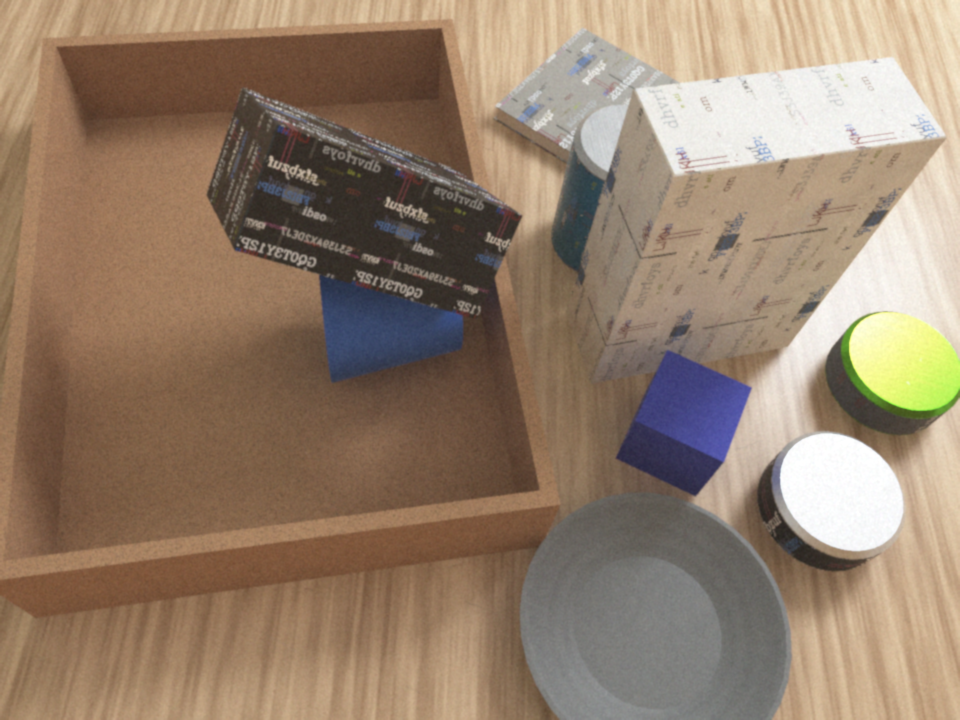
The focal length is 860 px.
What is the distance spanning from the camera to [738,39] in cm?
79.9

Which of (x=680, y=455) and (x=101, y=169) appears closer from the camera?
(x=680, y=455)

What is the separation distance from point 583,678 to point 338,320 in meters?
0.254

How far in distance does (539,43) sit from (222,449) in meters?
0.461

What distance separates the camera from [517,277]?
645 mm

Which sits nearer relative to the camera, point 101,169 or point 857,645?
point 857,645

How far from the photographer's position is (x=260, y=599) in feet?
1.685

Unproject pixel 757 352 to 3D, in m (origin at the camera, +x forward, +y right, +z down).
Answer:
(0.628, 0.201, -0.005)

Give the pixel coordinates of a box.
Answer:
(356, 208)

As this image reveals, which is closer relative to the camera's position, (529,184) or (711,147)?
(711,147)

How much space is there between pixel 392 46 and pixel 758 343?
357 millimetres

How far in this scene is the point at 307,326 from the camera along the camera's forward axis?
1.989 feet

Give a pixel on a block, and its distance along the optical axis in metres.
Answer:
(684, 423), 0.529 metres

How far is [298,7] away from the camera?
2.539ft

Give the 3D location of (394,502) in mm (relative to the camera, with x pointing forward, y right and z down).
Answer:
(547, -54, 90)

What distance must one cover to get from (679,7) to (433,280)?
1.588 ft

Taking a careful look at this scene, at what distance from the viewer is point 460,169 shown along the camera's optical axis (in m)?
0.646

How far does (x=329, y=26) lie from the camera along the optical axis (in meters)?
0.655

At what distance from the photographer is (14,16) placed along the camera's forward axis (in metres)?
0.740
